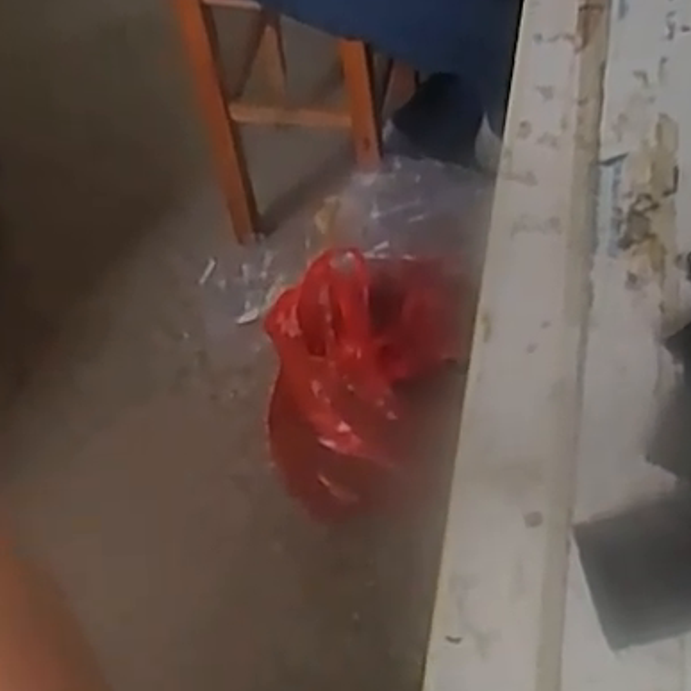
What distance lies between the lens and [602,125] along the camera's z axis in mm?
560

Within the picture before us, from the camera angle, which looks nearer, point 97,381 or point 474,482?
point 474,482

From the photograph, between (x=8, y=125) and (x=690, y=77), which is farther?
(x=8, y=125)

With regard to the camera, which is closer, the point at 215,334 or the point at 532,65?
the point at 532,65

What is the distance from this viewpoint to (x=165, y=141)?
1.711 metres

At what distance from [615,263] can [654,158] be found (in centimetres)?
7.6

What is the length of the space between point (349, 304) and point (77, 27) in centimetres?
106.5

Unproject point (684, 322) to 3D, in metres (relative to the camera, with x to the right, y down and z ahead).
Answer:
(0.160, -0.011, 0.470)

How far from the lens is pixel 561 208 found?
528 millimetres

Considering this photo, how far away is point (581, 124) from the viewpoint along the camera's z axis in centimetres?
56.3

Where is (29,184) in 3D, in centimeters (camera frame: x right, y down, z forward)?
(-53.1, -26.6, 180.0)

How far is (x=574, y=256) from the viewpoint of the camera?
0.506 metres

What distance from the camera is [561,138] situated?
56.2cm

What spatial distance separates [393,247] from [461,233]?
0.093m

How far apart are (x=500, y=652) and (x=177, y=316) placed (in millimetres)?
1165

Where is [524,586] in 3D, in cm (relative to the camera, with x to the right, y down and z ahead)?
(7.3, 9.9, 40.3)

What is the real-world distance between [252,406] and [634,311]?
954 mm

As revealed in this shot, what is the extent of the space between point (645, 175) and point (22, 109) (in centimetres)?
154.9

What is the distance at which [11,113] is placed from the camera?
186.6cm

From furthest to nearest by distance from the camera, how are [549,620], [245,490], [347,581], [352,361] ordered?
1. [245,490]
2. [347,581]
3. [352,361]
4. [549,620]

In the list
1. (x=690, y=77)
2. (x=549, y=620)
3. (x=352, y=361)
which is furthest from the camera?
(x=352, y=361)

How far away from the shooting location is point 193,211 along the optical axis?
1.576m

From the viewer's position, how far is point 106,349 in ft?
5.073
